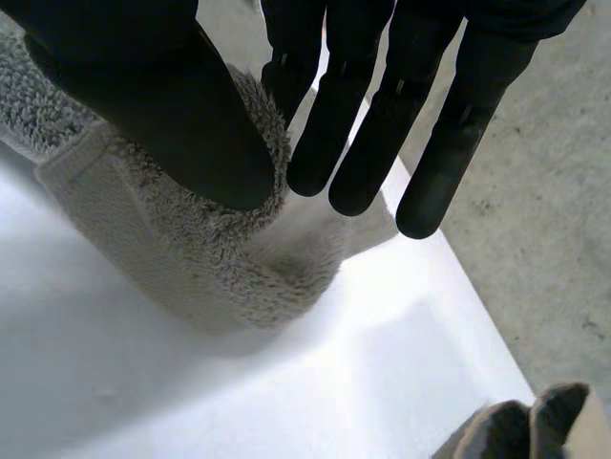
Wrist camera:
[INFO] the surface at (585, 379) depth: 0.490 meters.
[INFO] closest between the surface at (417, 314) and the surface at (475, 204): The surface at (417, 314).
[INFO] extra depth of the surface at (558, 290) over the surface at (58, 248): 0.374 meters.
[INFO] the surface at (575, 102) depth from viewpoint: 0.508 meters.
